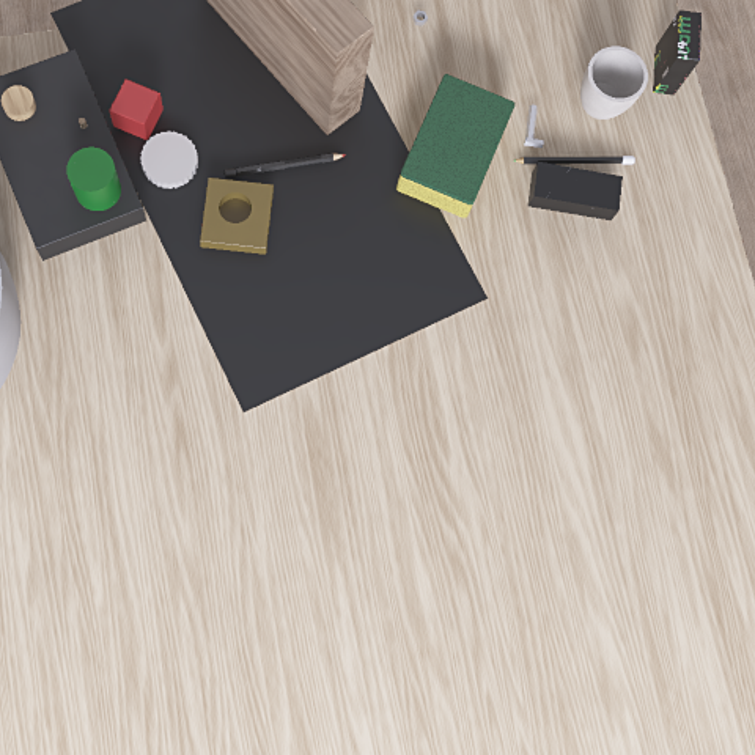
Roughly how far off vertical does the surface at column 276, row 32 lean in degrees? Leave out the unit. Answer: 0
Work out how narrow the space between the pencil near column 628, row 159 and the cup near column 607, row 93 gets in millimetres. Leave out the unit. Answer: 38
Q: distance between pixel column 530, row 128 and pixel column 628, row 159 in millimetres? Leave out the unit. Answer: 100
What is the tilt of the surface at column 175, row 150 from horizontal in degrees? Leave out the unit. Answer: 0
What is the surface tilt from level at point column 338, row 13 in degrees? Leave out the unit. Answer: 0
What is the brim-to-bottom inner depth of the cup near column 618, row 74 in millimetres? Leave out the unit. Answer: 52
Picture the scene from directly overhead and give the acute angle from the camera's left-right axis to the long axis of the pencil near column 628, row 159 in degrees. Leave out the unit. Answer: 2
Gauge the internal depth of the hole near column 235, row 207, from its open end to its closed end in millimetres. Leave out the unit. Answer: 15
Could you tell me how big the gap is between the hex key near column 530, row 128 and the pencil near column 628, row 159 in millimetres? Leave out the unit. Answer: 9
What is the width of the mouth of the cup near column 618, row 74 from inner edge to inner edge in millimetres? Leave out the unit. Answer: 51
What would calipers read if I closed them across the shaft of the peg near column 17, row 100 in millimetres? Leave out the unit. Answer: 29
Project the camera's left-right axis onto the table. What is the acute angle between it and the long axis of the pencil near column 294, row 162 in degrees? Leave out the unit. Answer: 11
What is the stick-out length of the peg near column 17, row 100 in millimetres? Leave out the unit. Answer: 13
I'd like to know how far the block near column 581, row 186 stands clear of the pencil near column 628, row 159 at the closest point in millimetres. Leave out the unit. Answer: 7
